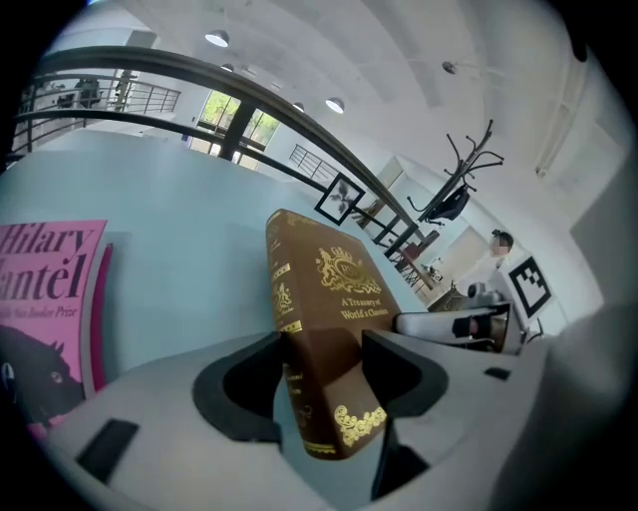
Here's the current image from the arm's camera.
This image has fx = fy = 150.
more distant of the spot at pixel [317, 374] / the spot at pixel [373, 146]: the spot at pixel [373, 146]
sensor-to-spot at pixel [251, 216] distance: 267 mm
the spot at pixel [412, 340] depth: 80 mm
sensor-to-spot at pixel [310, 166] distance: 5056 mm
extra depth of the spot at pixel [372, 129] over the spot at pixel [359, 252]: 3166 mm
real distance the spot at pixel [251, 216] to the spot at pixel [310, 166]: 5805 mm
